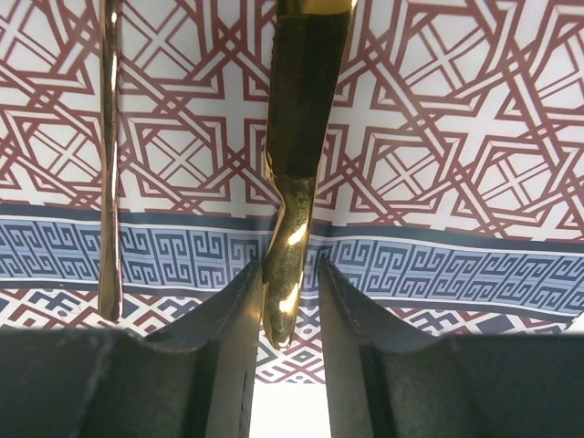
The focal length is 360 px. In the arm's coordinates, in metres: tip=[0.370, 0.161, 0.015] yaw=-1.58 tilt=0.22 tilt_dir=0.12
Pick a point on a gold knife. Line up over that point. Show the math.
Gold knife: pixel (311, 26)
Spot straight below the gripper: (289, 265)
Gap right in the picture ≈ 0.007 m
Gap up in the picture ≈ 0.090 m
Picture right, in the arm's axes = (cos(yaw), sin(yaw)) = (cos(-1.58), sin(-1.58)) = (-0.009, -1.000)
Picture up, in the arm's axes = (-sin(yaw), cos(yaw)) = (1.000, -0.009)
Move = gap right × picture right + gap up × picture up = 0.007 × (-0.009, -1.000) + 0.090 × (1.000, -0.009) = (0.090, -0.008) m
Goal = tip + move = (0.370, 0.161) + (0.090, -0.008) = (0.460, 0.153) m
Length of the move = √(0.090² + (-0.008)²) = 0.090 m
Lined up to begin with (within 0.02 m)? 0.090 ≥ 0.02, so no
